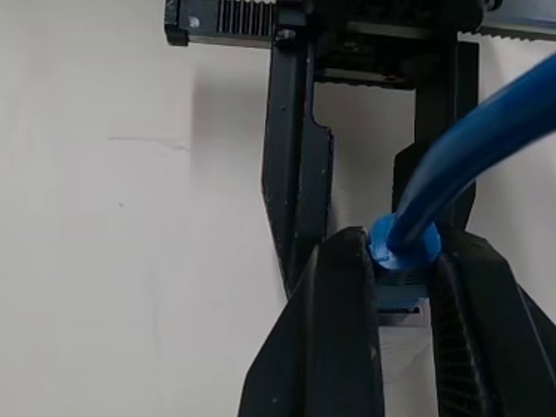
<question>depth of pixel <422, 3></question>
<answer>11.8 cm</answer>
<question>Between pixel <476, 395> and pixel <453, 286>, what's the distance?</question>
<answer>1.6 cm</answer>
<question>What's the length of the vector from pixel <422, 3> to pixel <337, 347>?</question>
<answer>8.0 cm</answer>
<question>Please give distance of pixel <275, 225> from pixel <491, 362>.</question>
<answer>7.3 cm</answer>
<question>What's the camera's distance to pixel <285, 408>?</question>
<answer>6.4 cm</answer>
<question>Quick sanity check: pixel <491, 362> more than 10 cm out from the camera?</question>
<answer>no</answer>
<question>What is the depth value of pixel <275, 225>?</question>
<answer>13.1 cm</answer>
